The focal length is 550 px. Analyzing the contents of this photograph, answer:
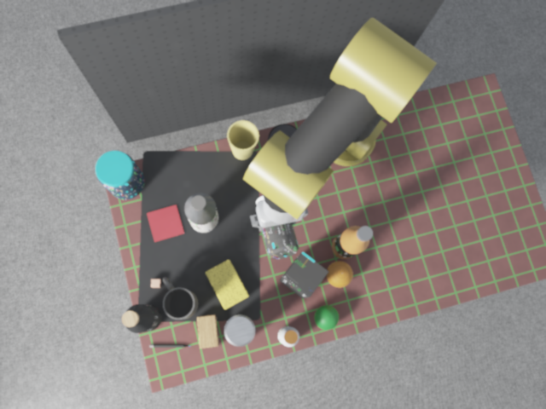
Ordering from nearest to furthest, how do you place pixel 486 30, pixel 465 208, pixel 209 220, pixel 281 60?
pixel 209 220, pixel 465 208, pixel 281 60, pixel 486 30

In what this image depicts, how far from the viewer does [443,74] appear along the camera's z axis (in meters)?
2.212

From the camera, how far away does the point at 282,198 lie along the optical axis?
34.98 inches

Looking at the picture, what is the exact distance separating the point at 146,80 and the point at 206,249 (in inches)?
23.71

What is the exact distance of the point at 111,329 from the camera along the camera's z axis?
193.8cm

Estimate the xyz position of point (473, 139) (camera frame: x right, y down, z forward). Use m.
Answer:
(0.517, -0.169, 1.413)

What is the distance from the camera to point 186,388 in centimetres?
191.5

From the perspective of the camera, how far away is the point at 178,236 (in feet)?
4.317

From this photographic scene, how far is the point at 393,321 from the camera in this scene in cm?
130.8

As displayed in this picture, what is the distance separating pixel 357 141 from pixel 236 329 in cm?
49.6

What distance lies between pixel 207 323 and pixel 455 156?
0.750 m

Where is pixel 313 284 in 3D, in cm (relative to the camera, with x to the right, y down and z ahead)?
(8.7, 17.2, 117.5)

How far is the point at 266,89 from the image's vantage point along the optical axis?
6.353ft

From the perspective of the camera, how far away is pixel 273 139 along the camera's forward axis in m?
0.886

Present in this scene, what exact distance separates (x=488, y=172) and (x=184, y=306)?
0.831 metres

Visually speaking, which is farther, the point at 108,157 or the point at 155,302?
the point at 155,302
